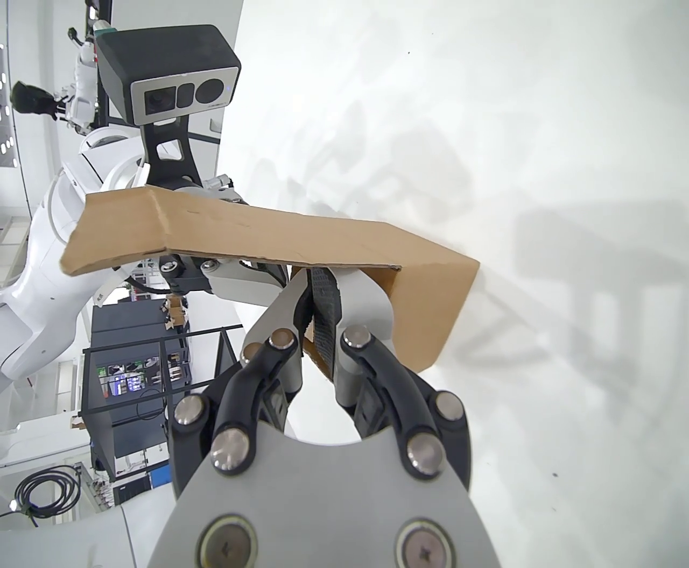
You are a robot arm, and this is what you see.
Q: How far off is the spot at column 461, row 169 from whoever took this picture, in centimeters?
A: 16.0cm.
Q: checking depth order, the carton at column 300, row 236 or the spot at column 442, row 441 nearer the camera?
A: The spot at column 442, row 441.
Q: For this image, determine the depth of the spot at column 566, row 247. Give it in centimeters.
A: 12.1cm.
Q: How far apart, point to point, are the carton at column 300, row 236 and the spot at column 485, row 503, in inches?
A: 8.2in.
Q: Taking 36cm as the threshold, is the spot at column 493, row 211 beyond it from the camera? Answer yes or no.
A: No.
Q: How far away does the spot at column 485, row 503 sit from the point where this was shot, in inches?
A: 6.2in.
